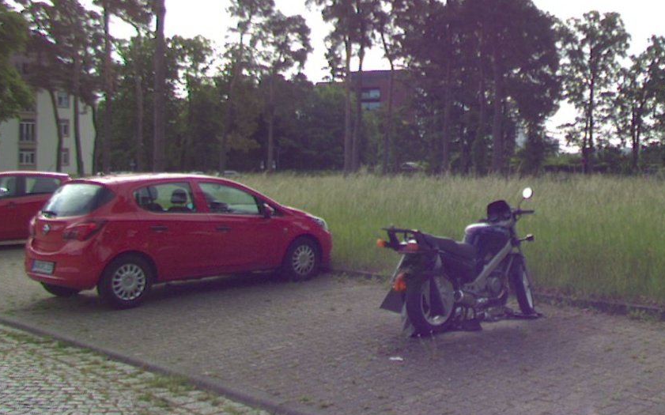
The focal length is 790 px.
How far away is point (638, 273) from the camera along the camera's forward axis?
27.8 ft

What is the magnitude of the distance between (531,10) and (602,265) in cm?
4783

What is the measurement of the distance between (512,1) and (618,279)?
4969 centimetres

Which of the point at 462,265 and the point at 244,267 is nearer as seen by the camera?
the point at 462,265

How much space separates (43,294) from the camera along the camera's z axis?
33.6 feet

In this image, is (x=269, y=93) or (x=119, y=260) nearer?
(x=119, y=260)

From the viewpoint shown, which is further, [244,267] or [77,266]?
[244,267]

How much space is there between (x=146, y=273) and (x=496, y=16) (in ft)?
160

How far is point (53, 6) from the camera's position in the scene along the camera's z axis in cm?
7846

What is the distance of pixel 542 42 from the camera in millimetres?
54396

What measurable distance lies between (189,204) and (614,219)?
5139mm

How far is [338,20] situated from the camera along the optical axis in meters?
53.0

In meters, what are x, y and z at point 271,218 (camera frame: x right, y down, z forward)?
(-0.77, 0.13, 10.55)

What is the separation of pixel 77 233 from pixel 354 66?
182ft

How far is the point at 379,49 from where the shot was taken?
61.9 meters

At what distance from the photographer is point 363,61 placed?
56.0 meters

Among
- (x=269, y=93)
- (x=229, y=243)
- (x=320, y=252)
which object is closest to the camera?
(x=229, y=243)

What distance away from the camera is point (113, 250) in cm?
904

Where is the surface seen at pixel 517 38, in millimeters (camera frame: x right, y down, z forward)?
(12997, -11563, 53696)

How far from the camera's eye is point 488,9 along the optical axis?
2188 inches

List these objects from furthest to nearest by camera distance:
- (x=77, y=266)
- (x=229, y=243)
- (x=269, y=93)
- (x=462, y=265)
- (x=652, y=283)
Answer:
(x=269, y=93)
(x=229, y=243)
(x=77, y=266)
(x=652, y=283)
(x=462, y=265)

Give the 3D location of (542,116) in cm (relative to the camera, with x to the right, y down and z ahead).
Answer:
(1521, -635, 5536)

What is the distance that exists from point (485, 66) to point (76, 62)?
39.0 meters
